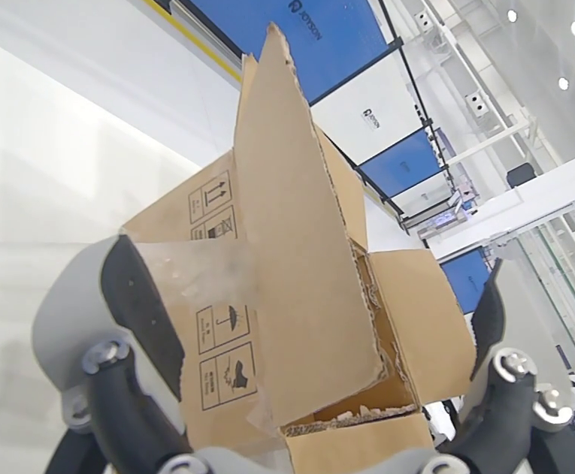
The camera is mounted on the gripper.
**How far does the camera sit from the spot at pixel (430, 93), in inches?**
about 254.5 inches

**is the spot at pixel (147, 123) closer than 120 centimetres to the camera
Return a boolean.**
false

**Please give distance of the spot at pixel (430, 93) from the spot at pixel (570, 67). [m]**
about 2.521 metres

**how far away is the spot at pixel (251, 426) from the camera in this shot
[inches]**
about 8.5 inches

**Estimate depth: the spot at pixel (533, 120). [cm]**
about 621.2 centimetres

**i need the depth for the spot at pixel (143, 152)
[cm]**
about 47.3 centimetres

